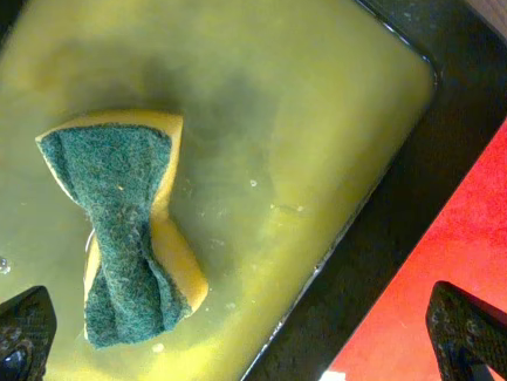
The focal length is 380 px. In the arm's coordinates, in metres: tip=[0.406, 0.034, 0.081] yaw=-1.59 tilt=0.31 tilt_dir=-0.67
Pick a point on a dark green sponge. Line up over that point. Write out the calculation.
Dark green sponge: pixel (108, 158)
Spot straight below the gripper: (206, 203)
Gap right in the image: about -0.039 m
Gap up in the image: about 0.027 m
Image right, in the arm's axes = (cos(yaw), sin(yaw)) = (cos(-1.59), sin(-1.59)) = (-0.019, -1.000)
Image up, in the arm's axes = (-sin(yaw), cos(yaw)) = (1.000, -0.019)
Move = gap right * image right + gap up * image up = -0.039 * (-0.019, -1.000) + 0.027 * (1.000, -0.019) = (0.028, 0.038) m
Goal = tip + move = (0.406, 0.034) + (0.028, 0.038) = (0.434, 0.072) m
Length of the move = sqrt(0.028^2 + 0.038^2) = 0.047 m
Lined up before moving (within 0.02 m)? 0.047 >= 0.02, so no
